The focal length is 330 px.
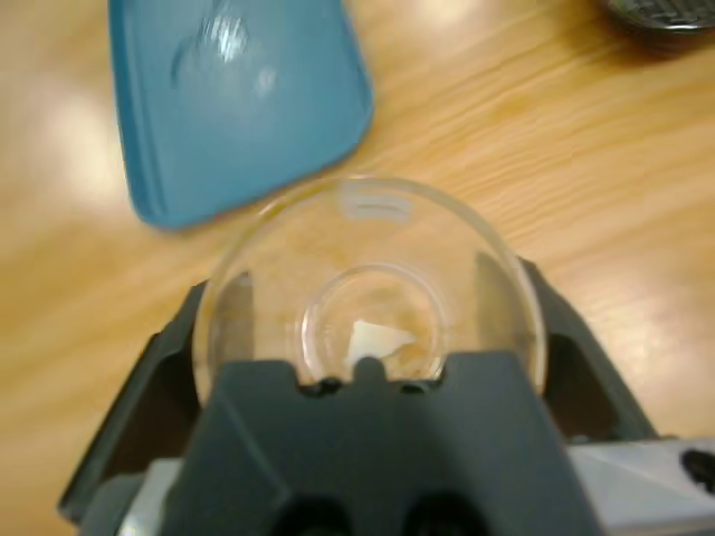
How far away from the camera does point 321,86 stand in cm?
20.5

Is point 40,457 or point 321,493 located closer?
point 321,493

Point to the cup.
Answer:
[369,268]

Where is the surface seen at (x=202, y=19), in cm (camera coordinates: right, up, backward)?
(-11.7, 19.4, -23.4)

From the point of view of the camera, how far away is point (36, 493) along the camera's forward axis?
0.233 m

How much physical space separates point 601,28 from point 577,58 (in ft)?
0.071

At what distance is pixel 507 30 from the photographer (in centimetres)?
18.3

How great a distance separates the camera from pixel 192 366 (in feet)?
0.275

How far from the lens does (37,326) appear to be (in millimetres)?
247

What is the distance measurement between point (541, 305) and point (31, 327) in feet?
1.129

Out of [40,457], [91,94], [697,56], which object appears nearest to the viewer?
[697,56]

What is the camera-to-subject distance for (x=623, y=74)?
6.52 inches

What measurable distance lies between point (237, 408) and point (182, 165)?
0.229 meters

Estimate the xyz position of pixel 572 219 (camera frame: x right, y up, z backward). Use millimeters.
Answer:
(104, 35, -165)

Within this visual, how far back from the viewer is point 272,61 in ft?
0.709

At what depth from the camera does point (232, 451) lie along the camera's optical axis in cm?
4.6

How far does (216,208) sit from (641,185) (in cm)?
23.2

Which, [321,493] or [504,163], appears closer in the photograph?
[321,493]
